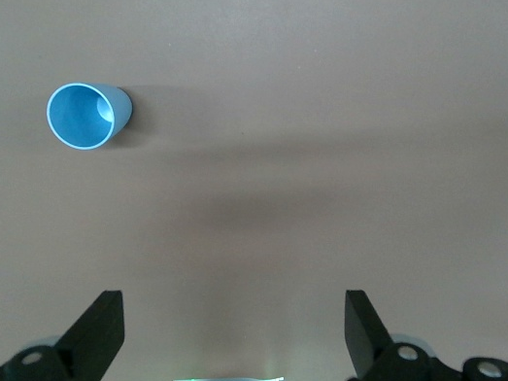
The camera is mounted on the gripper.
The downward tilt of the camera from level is 69°.
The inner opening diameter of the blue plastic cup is 7 centimetres.
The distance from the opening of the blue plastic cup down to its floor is 9 centimetres.
